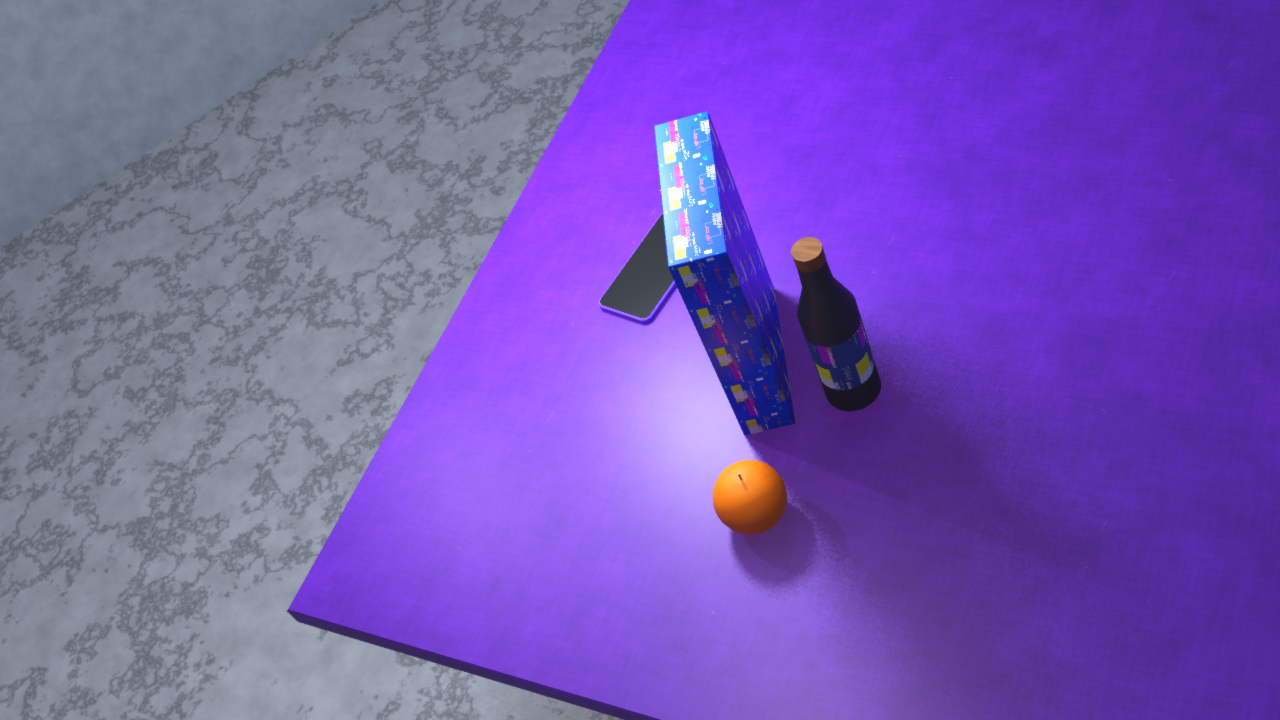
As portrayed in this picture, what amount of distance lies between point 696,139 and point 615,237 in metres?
0.38

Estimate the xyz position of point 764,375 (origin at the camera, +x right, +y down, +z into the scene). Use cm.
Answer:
(12.6, 1.6, 149.9)

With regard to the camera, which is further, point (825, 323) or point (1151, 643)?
point (825, 323)

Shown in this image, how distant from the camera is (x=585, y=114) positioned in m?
1.97

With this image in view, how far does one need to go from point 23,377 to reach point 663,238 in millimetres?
2222

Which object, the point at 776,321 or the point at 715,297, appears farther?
the point at 776,321

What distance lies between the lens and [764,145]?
1830mm

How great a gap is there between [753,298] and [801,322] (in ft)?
0.17

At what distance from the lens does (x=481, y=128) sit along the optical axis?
3.47 metres

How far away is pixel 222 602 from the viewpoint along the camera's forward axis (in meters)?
2.86

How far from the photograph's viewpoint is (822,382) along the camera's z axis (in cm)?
154.1

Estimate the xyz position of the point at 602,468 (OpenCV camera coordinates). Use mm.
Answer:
(-41, 118, 1611)

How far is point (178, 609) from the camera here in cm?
288.1

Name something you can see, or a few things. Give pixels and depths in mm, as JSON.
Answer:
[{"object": "bottle", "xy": [834, 331], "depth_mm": 1450}]

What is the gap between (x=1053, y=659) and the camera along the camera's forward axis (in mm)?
1330

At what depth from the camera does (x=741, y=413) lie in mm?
1547

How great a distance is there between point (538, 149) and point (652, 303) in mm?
1711

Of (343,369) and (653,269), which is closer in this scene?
(653,269)
